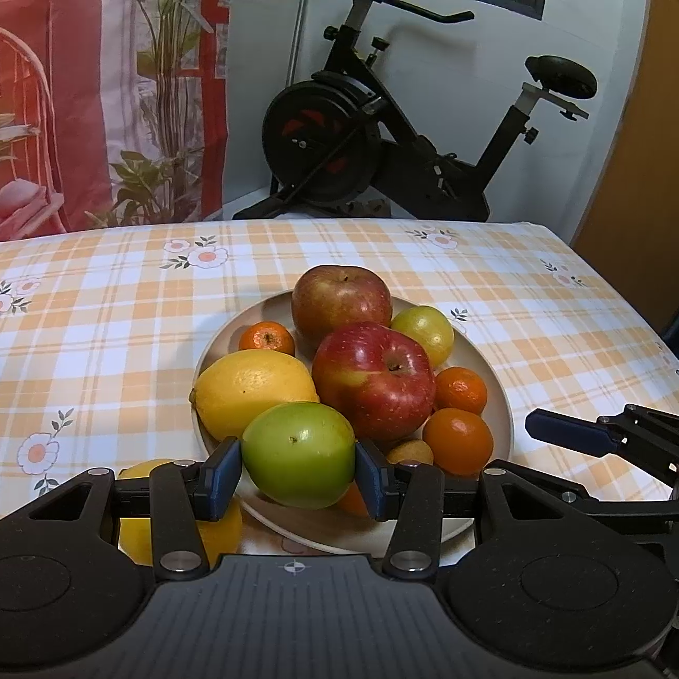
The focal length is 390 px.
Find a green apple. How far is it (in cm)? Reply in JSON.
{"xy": [299, 448], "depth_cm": 13.1}
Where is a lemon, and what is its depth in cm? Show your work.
Position in the image: (246, 383)
Edge pixels: (197, 412), (303, 364)
Apparent size = √((303 − 197)² + (412 − 364)²) = 116 px
Physical size ≈ 5.9 cm
Distance = focal length × physical size ÷ apparent size = 390 × 5.9 ÷ 116 = 19.8 cm
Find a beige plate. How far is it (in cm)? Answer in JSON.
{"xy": [334, 531], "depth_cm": 17.8}
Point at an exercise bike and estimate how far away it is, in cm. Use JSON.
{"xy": [325, 149], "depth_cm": 119.2}
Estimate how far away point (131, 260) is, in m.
0.342
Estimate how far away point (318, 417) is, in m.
0.139
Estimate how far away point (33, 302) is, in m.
0.291
